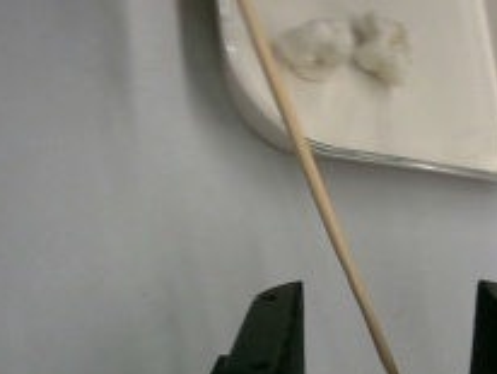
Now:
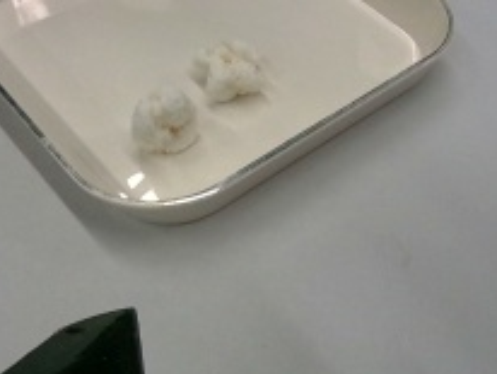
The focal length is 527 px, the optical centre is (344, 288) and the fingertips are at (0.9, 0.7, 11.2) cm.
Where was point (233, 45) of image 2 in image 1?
[406, 35]
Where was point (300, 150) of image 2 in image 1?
[388, 164]
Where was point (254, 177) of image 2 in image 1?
[347, 159]
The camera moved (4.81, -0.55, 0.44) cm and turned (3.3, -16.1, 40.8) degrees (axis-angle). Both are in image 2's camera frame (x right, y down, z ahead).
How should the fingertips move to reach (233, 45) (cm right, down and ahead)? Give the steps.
Match in image 1: (406, 35)
Lens distortion: small
Without the rotation = (406, 35) rotated by (-3.3, 16.1, -40.8) degrees = (372, 34)
Shift in x = 372 − 233 = 139 px
Pixels from centre = 372 − 344 = 28 px
Depth = (focal length × move right − pixels from centre × move ahead) / shift = (527 × 4.81 − 28 × 0.44) / 139 = (2534.87 − 12.32) / 139 = 2522.55 / 139 = 18.1 cm
Right of the camera = (x − centre x) × depth / focal length = (233 − 344) × 18.1 / 527 = -3.8 cm
Down from the camera = (y − centre y) × depth / focal length = (45 − 288) × 18.1 / 527 = -8.3 cm
Offset = (right, down, depth) − fingertips = (-3.8, -8.3, 18.1) − (0.9, 0.7, 11.2) = (-4.7, -9.0, 6.9) cm
Between the fingers? no
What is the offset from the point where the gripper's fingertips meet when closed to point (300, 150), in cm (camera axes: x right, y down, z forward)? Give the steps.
Match in image 1: (388, 164)
Lens distortion: small
Without the rotation = (388, 164) rotated by (-3.3, 16.1, -40.8) degrees = (443, 139)
Shift in x = 443 − 300 = 143 px
Pixels from centre = 443 − 344 = 99 px
Depth = (focal length × move right − pixels from centre × move ahead) / shift = (527 × 4.81 − 99 × 0.44) / 143 = (2534.87 − 43.56) / 143 = 2491.31 / 143 = 17.4 cm
Right of the camera = (x − centre x) × depth / focal length = (300 − 344) × 17.4 / 527 = -1.5 cm
Down from the camera = (y − centre y) × depth / focal length = (150 − 288) × 17.4 / 527 = -4.6 cm
Offset = (right, down, depth) − fingertips = (-1.5, -4.6, 17.4) − (0.9, 0.7, 11.2) = (-2.4, -5.3, 6.2) cm
Between the fingers? no
